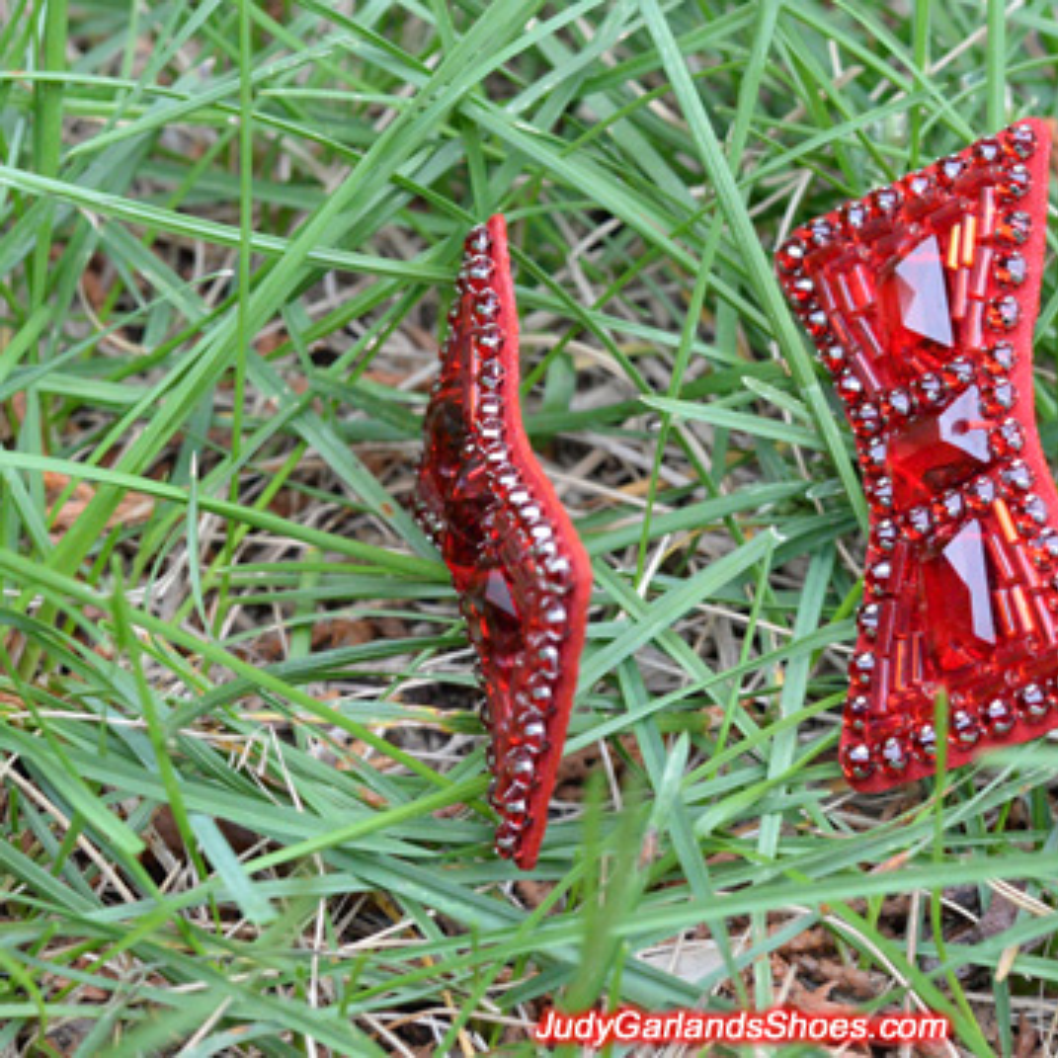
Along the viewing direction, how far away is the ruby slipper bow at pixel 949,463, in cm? 26.7
